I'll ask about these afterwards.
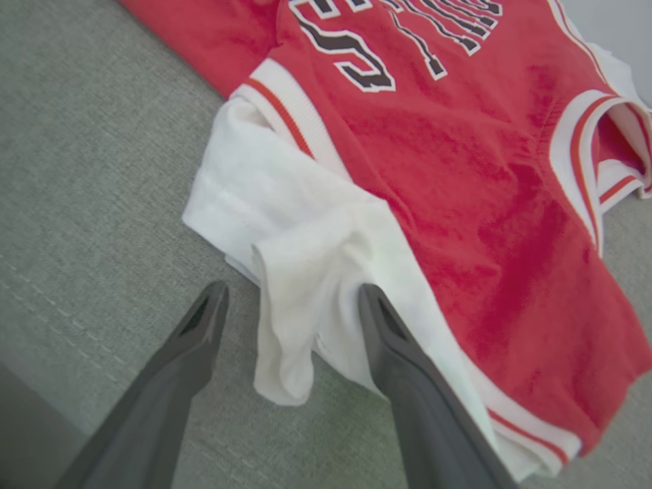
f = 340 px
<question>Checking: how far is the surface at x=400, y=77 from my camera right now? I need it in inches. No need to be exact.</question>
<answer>6 inches</answer>
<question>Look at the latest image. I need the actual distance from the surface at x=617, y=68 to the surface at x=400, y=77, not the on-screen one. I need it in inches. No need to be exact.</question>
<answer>8 inches</answer>
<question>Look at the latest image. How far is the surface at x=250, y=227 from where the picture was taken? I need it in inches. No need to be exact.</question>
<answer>4 inches</answer>
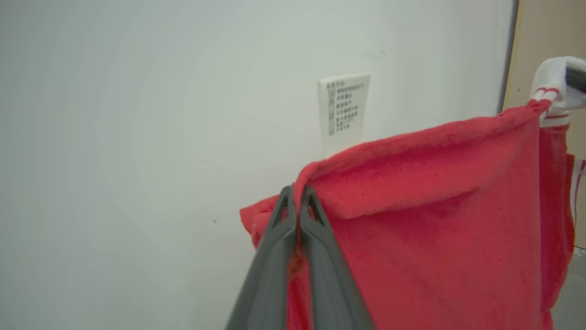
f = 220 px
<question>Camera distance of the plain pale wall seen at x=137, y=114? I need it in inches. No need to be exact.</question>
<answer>11 inches</answer>
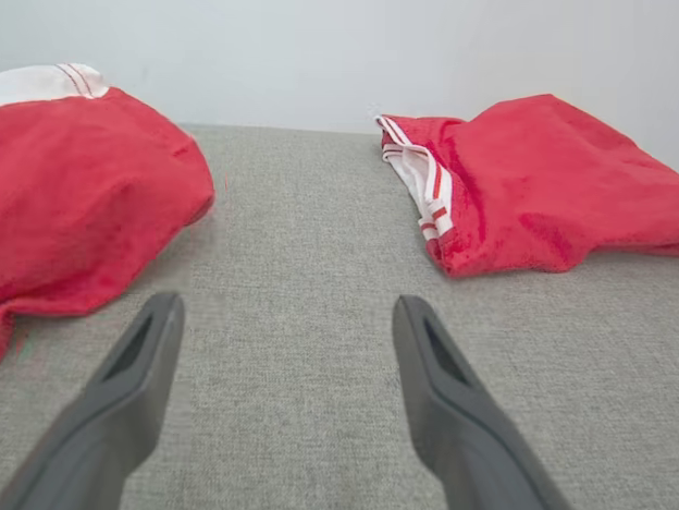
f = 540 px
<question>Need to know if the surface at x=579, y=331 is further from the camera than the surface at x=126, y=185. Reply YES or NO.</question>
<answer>YES</answer>
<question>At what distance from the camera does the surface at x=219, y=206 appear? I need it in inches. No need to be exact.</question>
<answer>12 inches</answer>
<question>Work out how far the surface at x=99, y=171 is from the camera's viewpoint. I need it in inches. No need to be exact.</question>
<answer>8 inches</answer>
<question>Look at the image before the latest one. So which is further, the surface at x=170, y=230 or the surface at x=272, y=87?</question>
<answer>the surface at x=272, y=87</answer>
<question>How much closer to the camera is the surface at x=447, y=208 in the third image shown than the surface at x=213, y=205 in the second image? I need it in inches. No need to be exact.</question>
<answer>2 inches</answer>
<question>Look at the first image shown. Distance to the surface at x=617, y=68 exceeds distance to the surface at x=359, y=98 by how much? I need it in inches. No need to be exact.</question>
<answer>4 inches</answer>
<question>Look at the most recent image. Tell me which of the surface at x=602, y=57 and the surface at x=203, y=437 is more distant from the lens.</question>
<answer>the surface at x=602, y=57</answer>
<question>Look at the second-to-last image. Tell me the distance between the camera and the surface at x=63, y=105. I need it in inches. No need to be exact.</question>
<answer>10 inches</answer>
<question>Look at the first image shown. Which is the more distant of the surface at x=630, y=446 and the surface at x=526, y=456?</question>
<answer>the surface at x=630, y=446</answer>
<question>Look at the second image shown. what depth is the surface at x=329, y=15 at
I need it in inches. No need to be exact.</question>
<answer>17 inches</answer>
